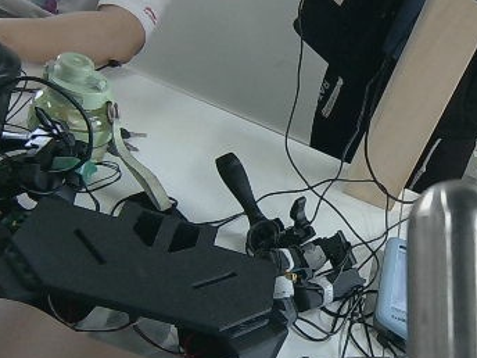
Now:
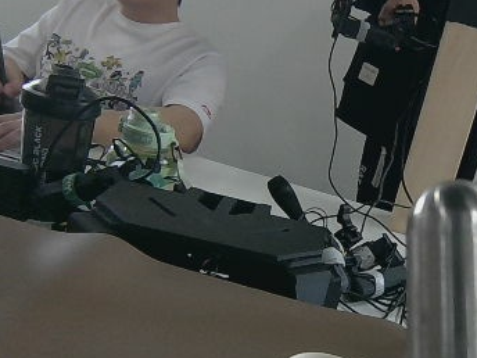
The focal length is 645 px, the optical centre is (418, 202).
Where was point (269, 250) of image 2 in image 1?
[211, 318]
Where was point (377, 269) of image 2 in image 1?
[327, 274]
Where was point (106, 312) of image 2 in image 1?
out of view
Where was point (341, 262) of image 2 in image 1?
[290, 293]
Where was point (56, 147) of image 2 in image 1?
out of view
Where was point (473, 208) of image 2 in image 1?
moved
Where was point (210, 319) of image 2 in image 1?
out of view
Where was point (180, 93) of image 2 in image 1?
out of view
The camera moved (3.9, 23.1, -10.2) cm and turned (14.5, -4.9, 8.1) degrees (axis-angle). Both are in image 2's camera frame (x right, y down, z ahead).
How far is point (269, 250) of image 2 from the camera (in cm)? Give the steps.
Match in image 1: (211, 318)
Lens distortion: small
Corrected for the turn = (211, 318) rotated by (-14.5, 4.9, -8.1) degrees = (287, 520)
Parallax in y = 520 - 250 = 270 px
Pixels from centre = 520 - 202 = 318 px
Depth = (focal length * move down - pixels from centre * move ahead) / parallax = (645 * 23.1 - 318 * (-10.2)) / 270 = (14899.5 - (-3243.6)) / 270 = 18143.1 / 270 = 67.2 cm
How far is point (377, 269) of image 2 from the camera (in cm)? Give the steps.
Match in image 1: (327, 274)
Lens distortion: small
Corrected for the turn = (327, 274) rotated by (-14.5, 4.9, -8.1) degrees = (402, 455)
Parallax in y = 455 - 269 = 186 px
Pixels from centre = 455 - 202 = 253 px
Depth = (focal length * move down - pixels from centre * move ahead) / parallax = (645 * 23.1 - 253 * (-10.2)) / 186 = (14899.5 - (-2580.6)) / 186 = 17480.1 / 186 = 94.0 cm
